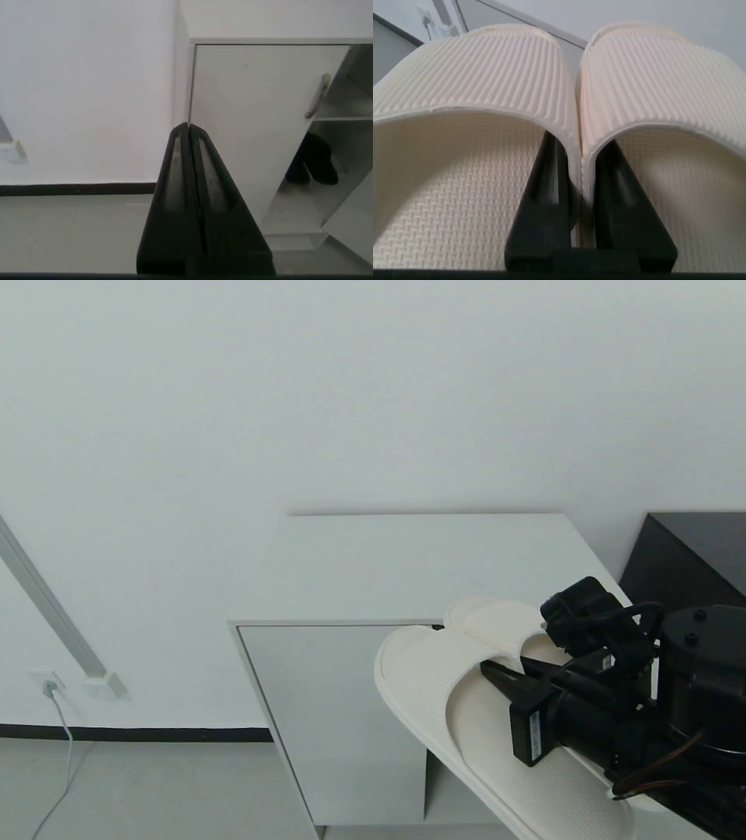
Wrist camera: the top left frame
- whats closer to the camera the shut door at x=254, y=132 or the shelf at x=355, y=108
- the shut door
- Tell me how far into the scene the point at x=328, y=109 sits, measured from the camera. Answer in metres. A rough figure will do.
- 0.58 m
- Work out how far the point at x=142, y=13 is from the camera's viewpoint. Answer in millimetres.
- 561 mm
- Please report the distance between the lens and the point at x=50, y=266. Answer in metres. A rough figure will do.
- 0.75 m
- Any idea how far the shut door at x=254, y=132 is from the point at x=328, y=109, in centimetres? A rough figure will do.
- 22 cm
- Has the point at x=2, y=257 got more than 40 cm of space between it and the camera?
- yes
